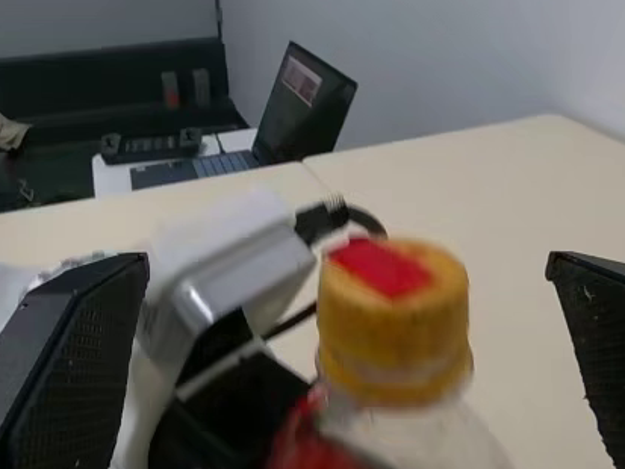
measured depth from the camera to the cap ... 9.4 cm
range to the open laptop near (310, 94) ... 90.9 cm
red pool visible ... N
